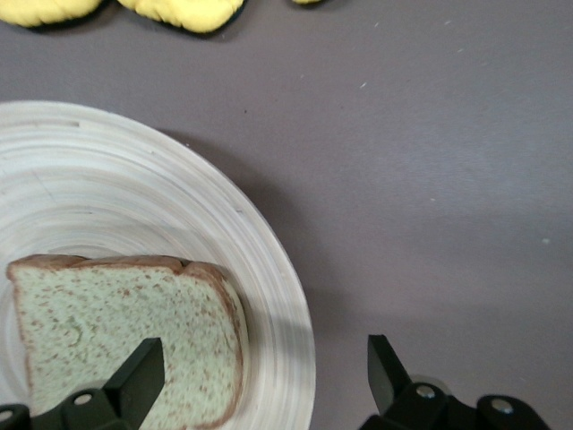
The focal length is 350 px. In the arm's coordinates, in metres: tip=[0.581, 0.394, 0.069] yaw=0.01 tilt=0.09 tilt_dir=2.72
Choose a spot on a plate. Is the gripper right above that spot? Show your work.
Plate: pixel (96, 185)
Where the gripper would land: (273, 318)
Gap right in the picture: about -0.101 m
Gap up in the picture: about 0.075 m
Picture right, in the arm's axes = (cos(yaw), sin(yaw)) = (cos(0.01), sin(0.01)) = (1.000, 0.010)
Picture up, in the arm's axes = (-sin(yaw), cos(yaw)) = (-0.010, 1.000)
Move = gap right * picture right + gap up * picture up = -0.101 * (1.000, 0.010) + 0.075 * (-0.010, 1.000) = (-0.102, 0.074) m
Goal = tip + move = (0.581, 0.394) + (-0.102, 0.074) = (0.479, 0.468) m
Distance to move = sqrt((-0.102)^2 + 0.074^2) = 0.126 m
Lined up (within 0.02 m)? 0.126 >= 0.02, so no
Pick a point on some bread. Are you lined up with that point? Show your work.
Bread: pixel (86, 311)
Where the gripper would land: (273, 318)
Gap right in the picture: about -0.109 m
Gap up in the picture: about 0.003 m
Picture right, in the arm's axes = (cos(yaw), sin(yaw)) = (cos(0.01), sin(0.01)) = (1.000, 0.010)
Picture up, in the arm's axes = (-sin(yaw), cos(yaw)) = (-0.010, 1.000)
Move = gap right * picture right + gap up * picture up = -0.109 * (1.000, 0.010) + 0.003 * (-0.010, 1.000) = (-0.109, 0.002) m
Goal = tip + move = (0.581, 0.394) + (-0.109, 0.002) = (0.472, 0.396) m
Distance to move = sqrt((-0.109)^2 + 0.002^2) = 0.109 m
Lined up (within 0.02 m)? 0.109 >= 0.02, so no
